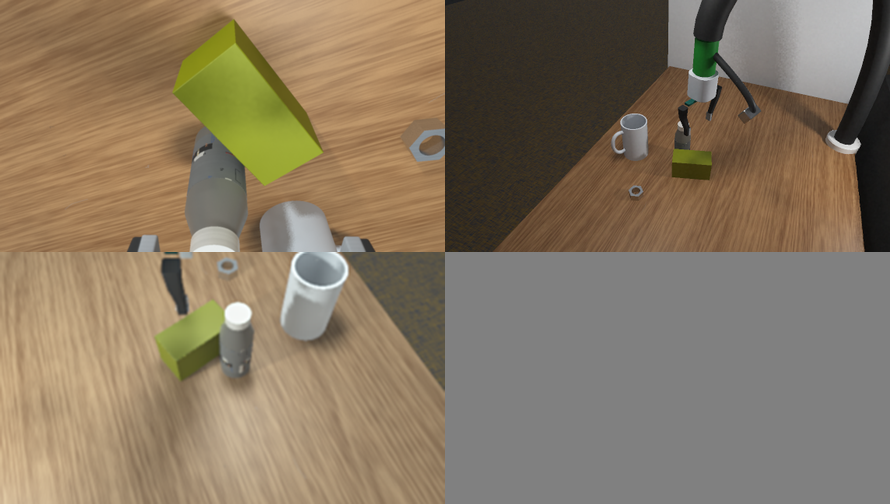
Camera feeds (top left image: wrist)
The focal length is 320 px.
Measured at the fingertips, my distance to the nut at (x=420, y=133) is 20.7 centimetres.
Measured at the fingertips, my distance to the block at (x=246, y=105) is 9.8 centimetres.
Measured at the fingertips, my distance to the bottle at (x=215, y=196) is 7.9 centimetres.
